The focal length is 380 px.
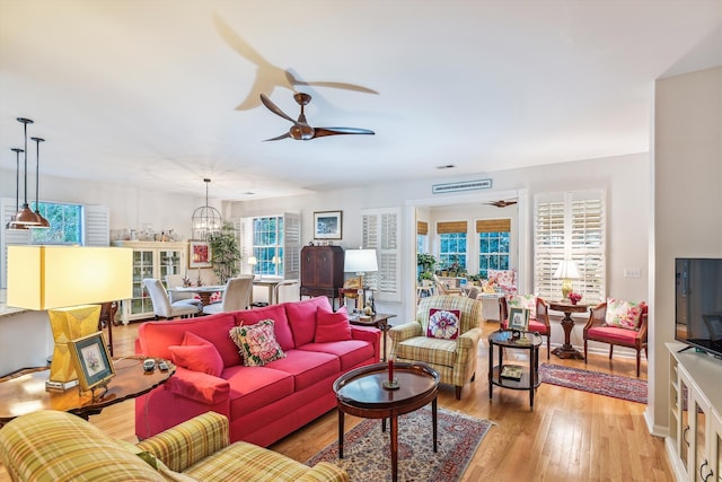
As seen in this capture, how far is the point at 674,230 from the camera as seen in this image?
2.63 meters

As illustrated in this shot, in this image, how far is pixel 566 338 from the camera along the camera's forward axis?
15.4 ft

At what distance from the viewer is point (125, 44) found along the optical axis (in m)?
2.17

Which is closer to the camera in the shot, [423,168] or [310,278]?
[423,168]

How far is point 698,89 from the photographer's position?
102 inches

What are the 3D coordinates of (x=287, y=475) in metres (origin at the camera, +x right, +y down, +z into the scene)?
(-0.30, 0.97, 1.55)

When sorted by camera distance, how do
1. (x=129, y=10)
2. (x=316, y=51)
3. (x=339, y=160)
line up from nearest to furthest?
(x=129, y=10)
(x=316, y=51)
(x=339, y=160)

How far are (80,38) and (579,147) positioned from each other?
181 inches

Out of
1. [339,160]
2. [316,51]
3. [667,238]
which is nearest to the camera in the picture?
[316,51]

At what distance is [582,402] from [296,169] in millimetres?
4343

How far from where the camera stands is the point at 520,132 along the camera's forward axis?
12.3 ft

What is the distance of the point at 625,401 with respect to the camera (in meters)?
3.32

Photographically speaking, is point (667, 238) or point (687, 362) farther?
point (667, 238)

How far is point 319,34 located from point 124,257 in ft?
5.08

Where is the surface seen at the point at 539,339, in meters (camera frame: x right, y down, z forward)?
(1.62, 0.89, 3.41)

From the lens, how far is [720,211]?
8.22 feet

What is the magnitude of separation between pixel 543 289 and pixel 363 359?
2.88 meters

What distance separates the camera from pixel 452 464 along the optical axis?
2375 millimetres

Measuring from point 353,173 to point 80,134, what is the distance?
3.31 m

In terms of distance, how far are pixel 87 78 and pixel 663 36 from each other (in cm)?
362

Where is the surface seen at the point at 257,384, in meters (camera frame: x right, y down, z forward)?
(-0.70, 0.97, 2.54)

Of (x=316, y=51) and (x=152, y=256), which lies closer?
(x=316, y=51)

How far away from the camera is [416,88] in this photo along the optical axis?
9.08ft
